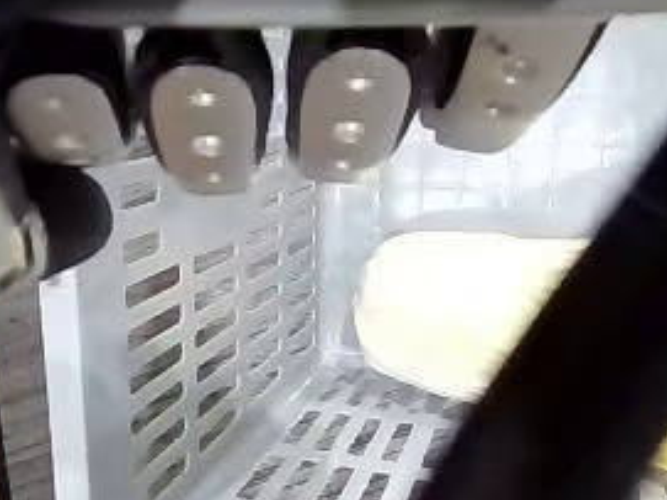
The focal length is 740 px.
less depth (the spot at x=318, y=299 vs the pale grey plastic basket seen at x=195, y=454) ... the pale grey plastic basket seen at x=195, y=454
farthest of the spot at x=239, y=471 and the spot at x=215, y=116 ... the spot at x=239, y=471
farthest of the spot at x=308, y=116 and the spot at x=271, y=410 ... the spot at x=271, y=410
viewer distance to the spot at x=156, y=296 ... 24.6 cm
range to the spot at x=335, y=493 ... 30.5 cm
the spot at x=156, y=296–the pale grey plastic basket seen at x=195, y=454 distance ... 7.4 cm
